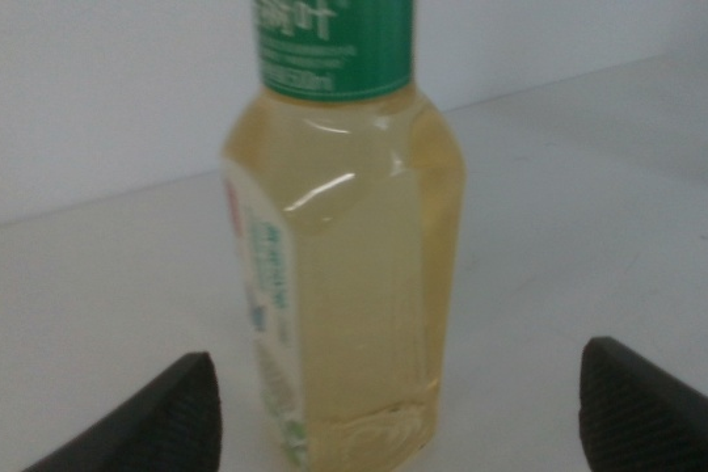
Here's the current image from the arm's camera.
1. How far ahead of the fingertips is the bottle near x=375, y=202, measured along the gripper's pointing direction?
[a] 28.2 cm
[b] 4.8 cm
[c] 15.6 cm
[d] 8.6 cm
d
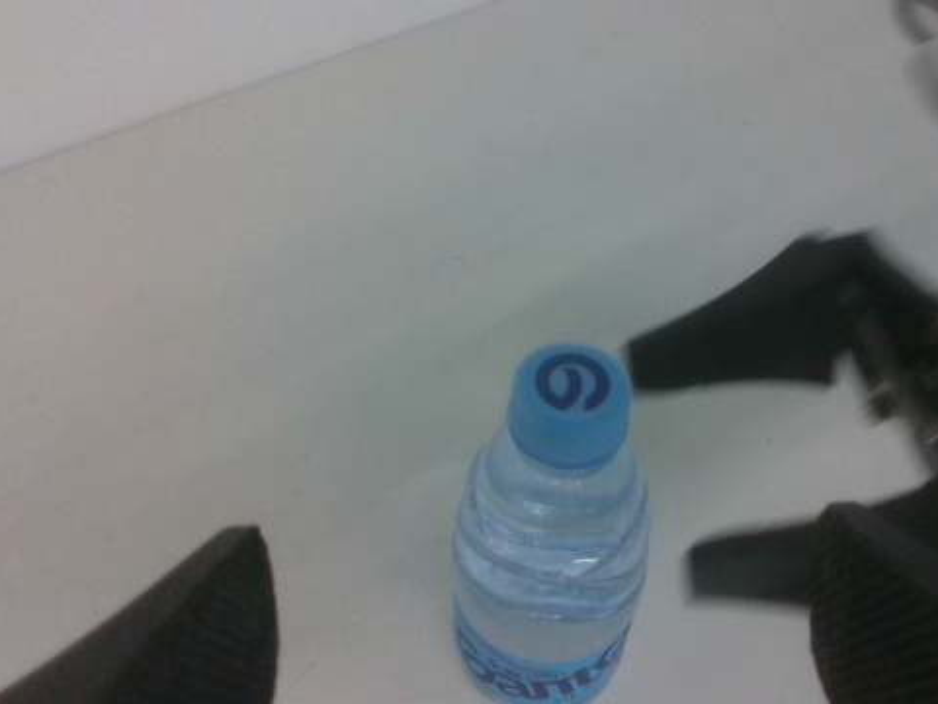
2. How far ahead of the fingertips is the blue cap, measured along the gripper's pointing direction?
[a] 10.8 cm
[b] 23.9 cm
a
